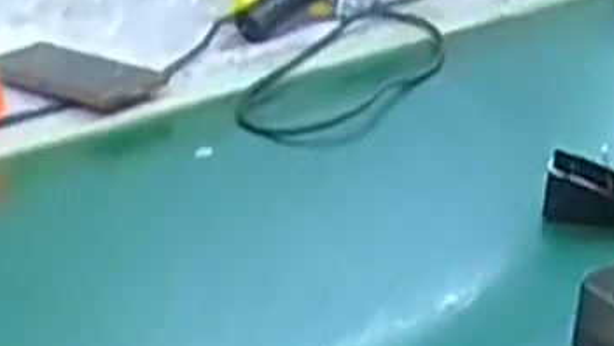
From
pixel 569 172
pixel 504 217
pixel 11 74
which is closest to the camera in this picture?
pixel 569 172

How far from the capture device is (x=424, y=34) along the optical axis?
3.652 ft

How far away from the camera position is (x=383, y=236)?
972 millimetres

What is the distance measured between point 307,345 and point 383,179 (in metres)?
0.183

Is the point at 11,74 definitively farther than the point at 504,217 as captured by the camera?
Yes

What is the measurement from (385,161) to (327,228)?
0.086 meters

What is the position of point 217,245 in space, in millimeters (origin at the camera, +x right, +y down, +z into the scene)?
(-77, 63, 1010)

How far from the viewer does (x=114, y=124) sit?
3.086 ft

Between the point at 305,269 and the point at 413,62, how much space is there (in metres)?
0.232

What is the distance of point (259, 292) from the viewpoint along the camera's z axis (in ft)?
3.355

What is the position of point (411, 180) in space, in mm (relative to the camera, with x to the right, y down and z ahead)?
(85, 6, 936)

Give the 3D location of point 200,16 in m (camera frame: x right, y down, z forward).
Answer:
(-0.098, -0.144, 1.077)

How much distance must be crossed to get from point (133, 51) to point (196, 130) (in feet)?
0.505

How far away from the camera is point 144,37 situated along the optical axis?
107.2 cm

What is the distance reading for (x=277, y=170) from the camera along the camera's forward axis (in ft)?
3.179

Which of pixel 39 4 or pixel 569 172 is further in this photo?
pixel 39 4

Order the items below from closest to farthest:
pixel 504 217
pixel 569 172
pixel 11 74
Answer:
1. pixel 569 172
2. pixel 504 217
3. pixel 11 74

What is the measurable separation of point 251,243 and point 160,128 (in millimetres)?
132

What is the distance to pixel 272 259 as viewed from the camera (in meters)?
1.012

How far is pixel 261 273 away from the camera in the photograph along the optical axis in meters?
1.017

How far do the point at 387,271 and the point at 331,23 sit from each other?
0.268 m

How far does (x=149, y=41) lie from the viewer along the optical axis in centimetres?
107.0

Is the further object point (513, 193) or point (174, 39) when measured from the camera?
point (174, 39)
